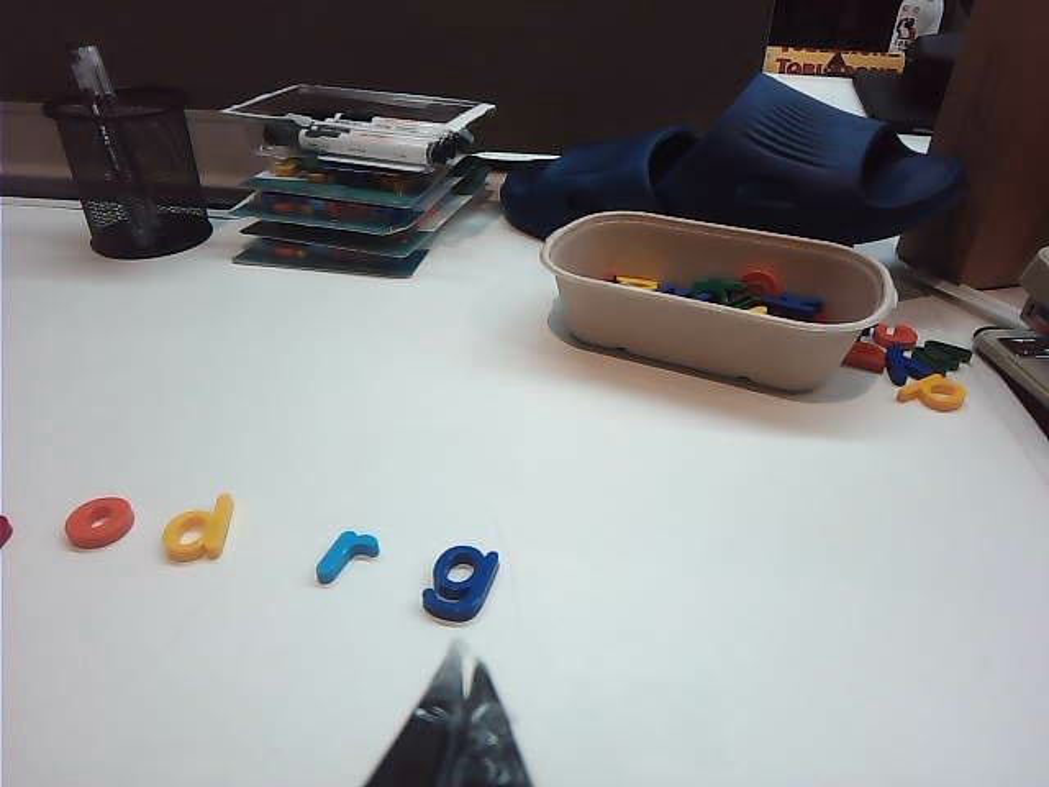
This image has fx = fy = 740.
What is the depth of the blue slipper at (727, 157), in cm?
50.1
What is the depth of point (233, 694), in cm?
24.5
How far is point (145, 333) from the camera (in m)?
0.443
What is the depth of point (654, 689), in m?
0.249
